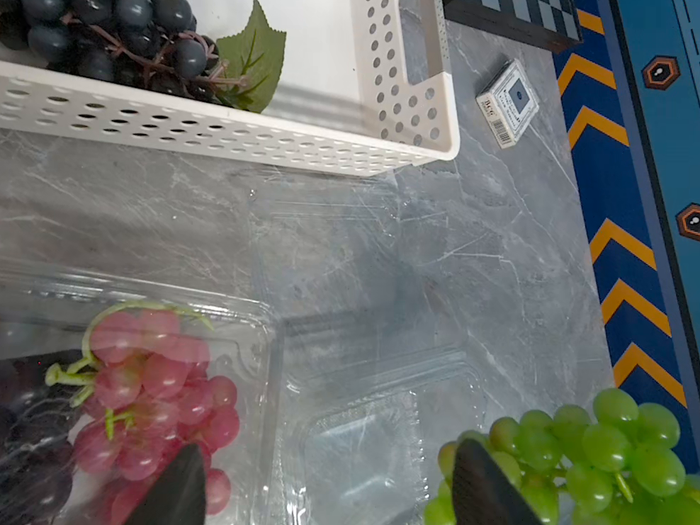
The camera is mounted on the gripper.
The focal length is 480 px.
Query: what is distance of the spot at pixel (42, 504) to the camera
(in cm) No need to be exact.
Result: 17
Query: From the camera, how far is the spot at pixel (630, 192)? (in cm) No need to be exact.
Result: 67
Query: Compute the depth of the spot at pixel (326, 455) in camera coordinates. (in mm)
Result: 333
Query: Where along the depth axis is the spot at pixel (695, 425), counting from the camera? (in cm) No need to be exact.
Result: 64
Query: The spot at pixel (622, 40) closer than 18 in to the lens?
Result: Nope
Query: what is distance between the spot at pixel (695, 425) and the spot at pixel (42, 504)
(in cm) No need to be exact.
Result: 71
